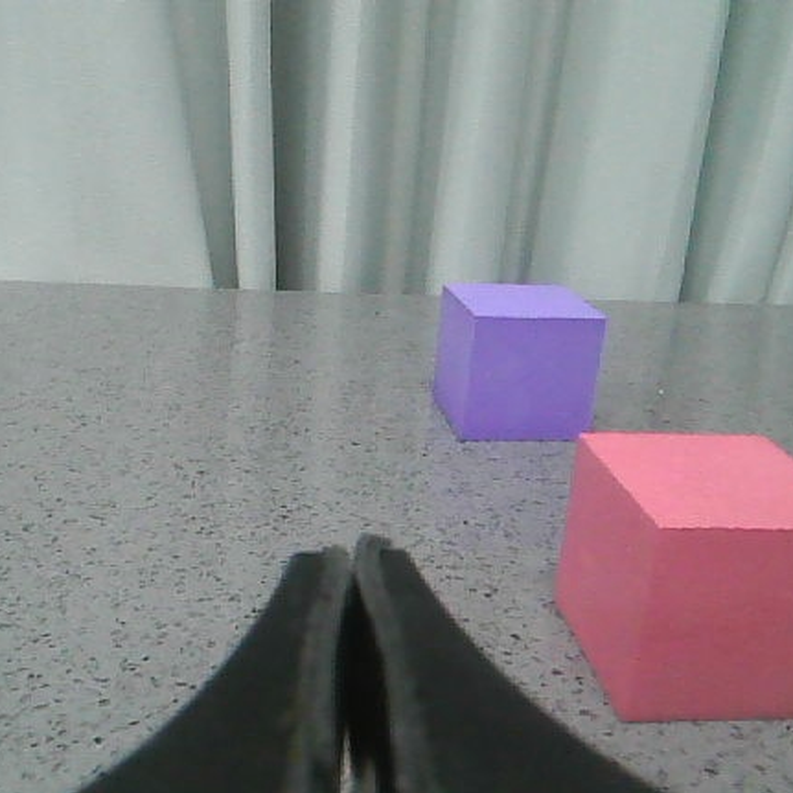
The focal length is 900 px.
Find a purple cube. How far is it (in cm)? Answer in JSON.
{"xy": [519, 348], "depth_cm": 39.9}
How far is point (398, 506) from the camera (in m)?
0.348
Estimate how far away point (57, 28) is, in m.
0.585
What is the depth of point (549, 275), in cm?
70.2
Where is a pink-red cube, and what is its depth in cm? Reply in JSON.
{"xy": [716, 569], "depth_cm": 22.6}
